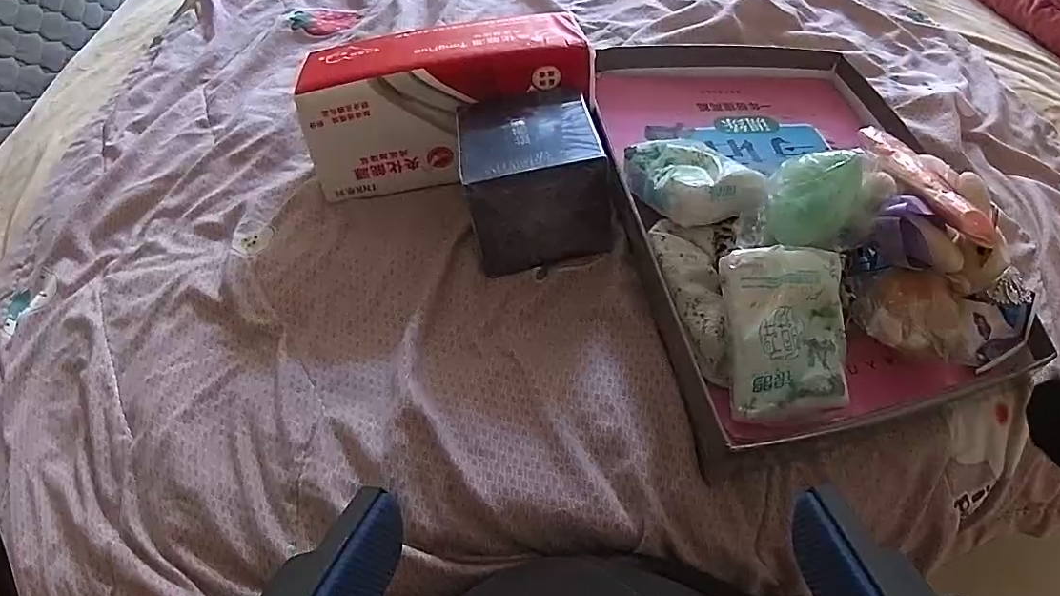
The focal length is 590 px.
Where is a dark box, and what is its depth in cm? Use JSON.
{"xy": [536, 170], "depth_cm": 27.7}
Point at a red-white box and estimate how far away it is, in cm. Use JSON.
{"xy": [377, 106], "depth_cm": 29.9}
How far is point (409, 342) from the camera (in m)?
0.27
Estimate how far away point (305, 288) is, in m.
0.30
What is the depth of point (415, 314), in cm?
28.8
